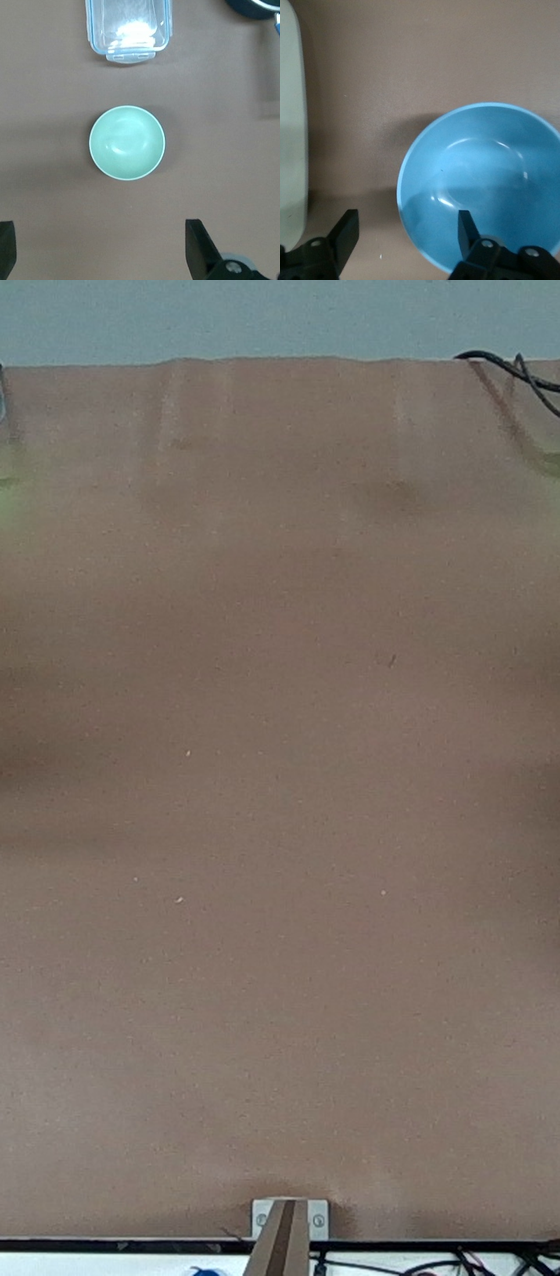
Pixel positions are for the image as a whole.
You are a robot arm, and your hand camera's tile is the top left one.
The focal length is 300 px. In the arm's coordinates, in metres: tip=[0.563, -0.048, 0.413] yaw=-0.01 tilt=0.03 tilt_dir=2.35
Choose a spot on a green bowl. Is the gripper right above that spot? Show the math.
Green bowl: at (126, 143)
Going straight down, the gripper lands at: (117, 128)
Offset right in the picture ≈ 0.016 m
Offset up in the picture ≈ -0.030 m
Picture right, in the arm's axes = (cos(yaw), sin(yaw)) = (cos(-0.01), sin(-0.01)) = (1.000, -0.010)
Picture up, in the arm's axes = (-sin(yaw), cos(yaw)) = (0.010, 1.000)
Move = offset right × picture right + offset up × picture up = 0.016 × (1.000, -0.010) + (-0.030) × (0.010, 1.000) = (0.016, -0.030) m
New position = tip + move = (0.563, -0.048) + (0.016, -0.030) = (0.579, -0.078) m
Distance to move = √(0.016² + (-0.030)²) = 0.034 m
Lined up (within 0.02 m)? 0.034 ≥ 0.02, so no
